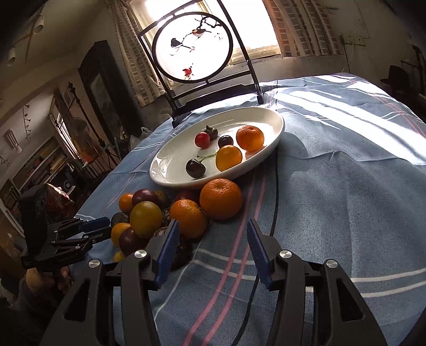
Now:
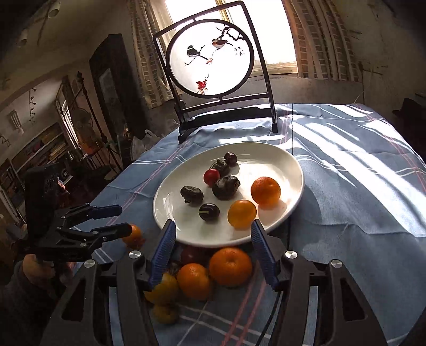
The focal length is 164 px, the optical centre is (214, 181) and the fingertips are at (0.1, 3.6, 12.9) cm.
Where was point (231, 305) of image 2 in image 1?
[226, 239]
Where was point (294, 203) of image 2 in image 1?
[275, 137]
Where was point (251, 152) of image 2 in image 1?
[237, 117]
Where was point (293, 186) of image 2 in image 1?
[275, 131]
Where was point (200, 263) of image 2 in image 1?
[191, 199]
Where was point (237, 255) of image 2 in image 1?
[226, 182]
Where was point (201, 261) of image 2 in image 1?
[193, 199]
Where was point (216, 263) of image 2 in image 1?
[205, 193]
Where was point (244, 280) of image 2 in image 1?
[236, 213]
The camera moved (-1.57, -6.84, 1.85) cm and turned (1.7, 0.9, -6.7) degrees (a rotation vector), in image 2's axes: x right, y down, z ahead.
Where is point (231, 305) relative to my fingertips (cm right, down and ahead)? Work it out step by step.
In image 1: (226, 239)
Lens distortion: too large to triangulate
Estimated depth ≈ 13.6 cm
Right of the camera ≈ 1.8 cm
Down from the camera ≈ 13.2 cm
From the fingertips = (right, down, depth) − fingertips = (1.8, 13.2, 13.6) − (0.1, 3.6, 12.9) = (1.7, 9.6, 0.7) cm
Between the fingers? no
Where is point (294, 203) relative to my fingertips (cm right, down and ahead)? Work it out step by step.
In image 1: (275, 137)
Lens distortion: too large to triangulate
Estimated depth ≈ 18.4 cm
Right of the camera ≈ 9.8 cm
Down from the camera ≈ 2.7 cm
From the fingertips = (right, down, depth) − fingertips = (9.8, 2.7, 18.4) − (0.1, 3.6, 12.9) = (9.7, -0.9, 5.5) cm
Between the fingers? no
